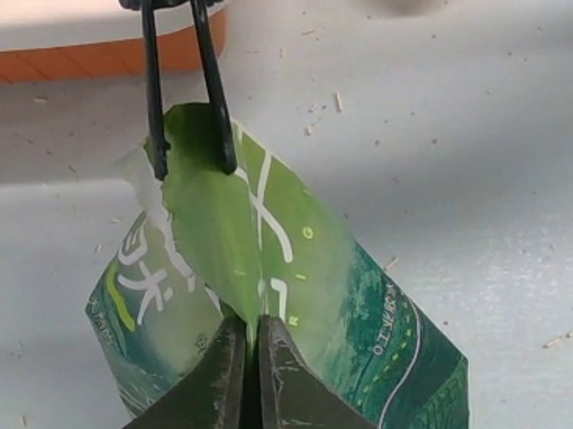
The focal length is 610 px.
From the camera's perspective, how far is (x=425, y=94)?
0.356m

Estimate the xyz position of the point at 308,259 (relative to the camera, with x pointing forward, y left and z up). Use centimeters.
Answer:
(19.0, -0.7, -1.4)

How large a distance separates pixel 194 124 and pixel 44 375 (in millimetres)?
227

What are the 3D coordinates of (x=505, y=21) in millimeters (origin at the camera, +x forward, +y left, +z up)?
(365, -127, 113)

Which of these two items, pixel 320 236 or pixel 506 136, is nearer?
pixel 320 236

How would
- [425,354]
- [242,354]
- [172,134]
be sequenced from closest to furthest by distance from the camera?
1. [242,354]
2. [172,134]
3. [425,354]

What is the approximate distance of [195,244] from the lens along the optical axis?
0.163 meters

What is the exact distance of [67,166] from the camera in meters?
0.368

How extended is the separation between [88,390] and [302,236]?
20.0cm

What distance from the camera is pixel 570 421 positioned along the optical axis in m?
0.298

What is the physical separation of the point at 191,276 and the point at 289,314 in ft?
0.103

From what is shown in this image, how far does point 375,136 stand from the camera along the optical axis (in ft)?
1.154

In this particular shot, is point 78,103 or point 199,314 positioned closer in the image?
point 199,314

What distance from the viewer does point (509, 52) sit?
0.359 m

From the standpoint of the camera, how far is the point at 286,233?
18.6 centimetres

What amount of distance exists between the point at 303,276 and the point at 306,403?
0.316 feet

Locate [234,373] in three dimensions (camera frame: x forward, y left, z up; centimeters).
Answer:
(10.3, 0.9, -2.7)

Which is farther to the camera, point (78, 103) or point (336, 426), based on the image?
point (78, 103)

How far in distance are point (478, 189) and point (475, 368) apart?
96 mm

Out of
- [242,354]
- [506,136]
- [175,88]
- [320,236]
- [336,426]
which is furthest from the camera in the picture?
[175,88]

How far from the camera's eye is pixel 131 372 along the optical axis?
21.4 centimetres

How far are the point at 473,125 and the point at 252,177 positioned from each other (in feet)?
0.681

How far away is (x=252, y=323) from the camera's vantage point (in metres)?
0.142
